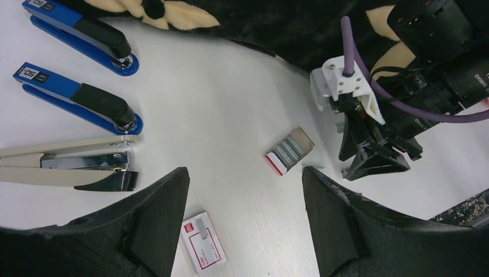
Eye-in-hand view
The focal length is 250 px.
The stapler @ (87, 34), relative to the gripper: left side or right side? Answer in a sentence. With respect to the fingers, the stapler @ (87, 34) is located on the left.
Relative to the gripper, how far over to the left or right is the white-and-red box @ (199, 236)? Answer in a sentence. The left-right offset of the white-and-red box @ (199, 236) with respect to the end effector is 60 mm to the left.
Compute the depth of the white-and-red box @ (199, 236) in camera coordinates. Answer in a sentence. From the viewpoint of this photo, the white-and-red box @ (199, 236) is 312 mm away.
